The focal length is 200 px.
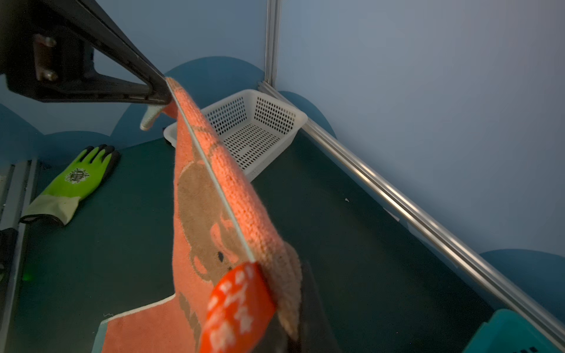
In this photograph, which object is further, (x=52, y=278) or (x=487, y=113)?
(x=52, y=278)

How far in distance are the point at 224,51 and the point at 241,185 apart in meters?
0.707

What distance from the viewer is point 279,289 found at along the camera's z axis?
0.067 metres

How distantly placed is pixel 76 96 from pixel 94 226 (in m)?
0.444

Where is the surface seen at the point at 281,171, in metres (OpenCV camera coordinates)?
(-0.008, 0.018, 0.602)

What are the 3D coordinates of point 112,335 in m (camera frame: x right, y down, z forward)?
(-0.268, 0.250, 0.311)

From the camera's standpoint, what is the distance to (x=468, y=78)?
0.337 metres

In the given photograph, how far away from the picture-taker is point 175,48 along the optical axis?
0.586m

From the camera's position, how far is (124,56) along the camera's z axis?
0.129m

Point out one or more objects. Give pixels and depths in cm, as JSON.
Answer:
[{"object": "red sewn tag", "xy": [238, 305], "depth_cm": 6.2}]

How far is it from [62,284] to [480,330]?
690mm

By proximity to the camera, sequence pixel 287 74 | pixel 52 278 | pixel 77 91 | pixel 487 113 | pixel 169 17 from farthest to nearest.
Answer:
pixel 287 74
pixel 169 17
pixel 52 278
pixel 487 113
pixel 77 91

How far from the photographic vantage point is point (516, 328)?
0.981ft

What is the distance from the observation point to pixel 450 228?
17.16 inches

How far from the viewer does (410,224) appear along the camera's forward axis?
0.502m

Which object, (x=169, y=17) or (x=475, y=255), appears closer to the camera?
(x=475, y=255)

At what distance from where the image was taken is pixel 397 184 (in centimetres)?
50.6

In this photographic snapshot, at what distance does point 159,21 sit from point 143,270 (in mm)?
574
